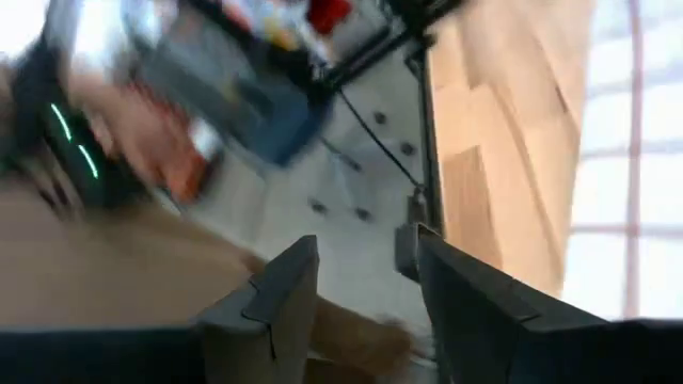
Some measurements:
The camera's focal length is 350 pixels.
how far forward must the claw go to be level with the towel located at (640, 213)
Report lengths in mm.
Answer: 133 millimetres
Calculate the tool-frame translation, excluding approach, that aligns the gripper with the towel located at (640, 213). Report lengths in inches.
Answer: Right by 8.2 inches and down by 1.8 inches
